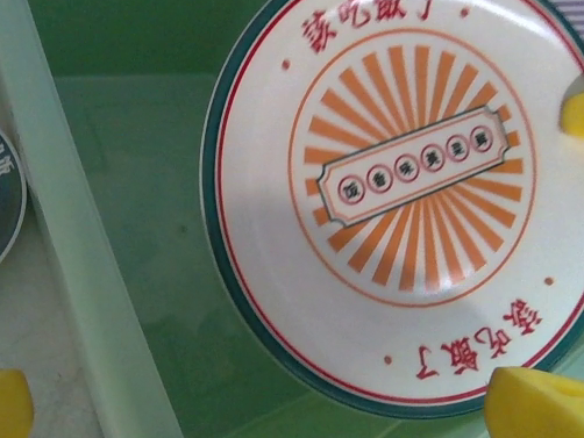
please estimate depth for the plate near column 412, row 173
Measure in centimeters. 18.9 cm.
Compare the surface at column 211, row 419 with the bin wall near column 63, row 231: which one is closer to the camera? The bin wall near column 63, row 231.
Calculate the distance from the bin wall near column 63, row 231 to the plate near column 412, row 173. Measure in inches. 5.2 in.
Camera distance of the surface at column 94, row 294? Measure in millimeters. 123 mm.
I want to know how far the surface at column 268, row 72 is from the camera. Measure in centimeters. 16.6 cm.
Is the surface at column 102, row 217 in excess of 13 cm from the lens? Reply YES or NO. YES.
